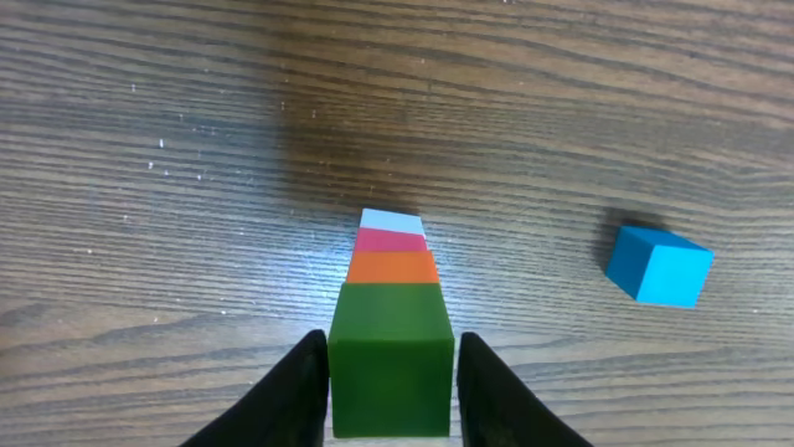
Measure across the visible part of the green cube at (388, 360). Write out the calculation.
Physical span: about 2.6 cm
Edge pixels: (329, 360), (453, 360)
Apparent span = 453 - 329 = 124 px
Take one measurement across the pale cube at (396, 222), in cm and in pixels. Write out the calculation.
Physical span: about 2.5 cm
Edge pixels: (362, 217), (422, 226)
Apparent span = sqrt((422 - 362)^2 + (226 - 217)^2) = 61 px
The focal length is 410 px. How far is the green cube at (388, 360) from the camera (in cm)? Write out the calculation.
Distance from the camera = focal length * physical span / apparent span = 410 * 2.6 / 124 = 8.6 cm
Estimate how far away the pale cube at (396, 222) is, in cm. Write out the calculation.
Distance from the camera = focal length * physical span / apparent span = 410 * 2.5 / 61 = 16.8 cm
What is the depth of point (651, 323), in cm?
20.1
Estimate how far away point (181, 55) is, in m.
0.16
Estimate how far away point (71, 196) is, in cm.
17.4
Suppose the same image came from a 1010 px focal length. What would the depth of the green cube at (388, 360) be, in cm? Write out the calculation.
Distance from the camera = focal length * physical span / apparent span = 1010 * 2.6 / 124 = 21.2 cm
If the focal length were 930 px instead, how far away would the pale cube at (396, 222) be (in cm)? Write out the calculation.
Distance from the camera = focal length * physical span / apparent span = 930 * 2.5 / 61 = 38.1 cm
